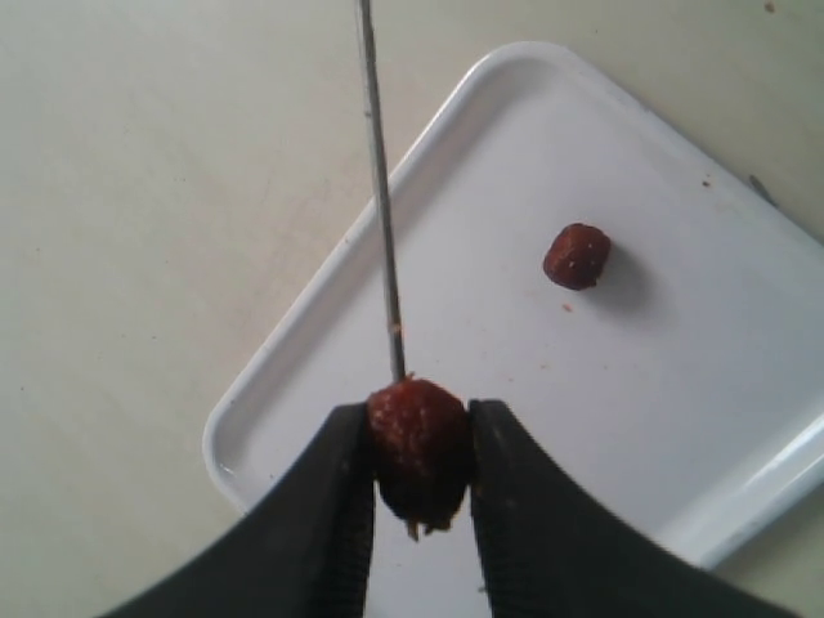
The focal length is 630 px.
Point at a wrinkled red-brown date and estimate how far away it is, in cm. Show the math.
Position in the image: (419, 424)
Edges: (412, 378), (434, 530)
Apparent span = √((434 - 412)² + (530 - 378)²) = 154 px
True span ≈ 2.6 cm
Distance from the camera = focal length × true span / apparent span = 630 × 2.6 / 154 = 10.6 cm
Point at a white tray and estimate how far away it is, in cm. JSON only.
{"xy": [671, 386], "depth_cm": 24.5}
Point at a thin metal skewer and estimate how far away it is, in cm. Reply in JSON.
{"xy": [388, 232], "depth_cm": 27.3}
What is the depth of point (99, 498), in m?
0.365
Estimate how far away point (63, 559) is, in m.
0.384
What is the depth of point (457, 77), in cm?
26.1
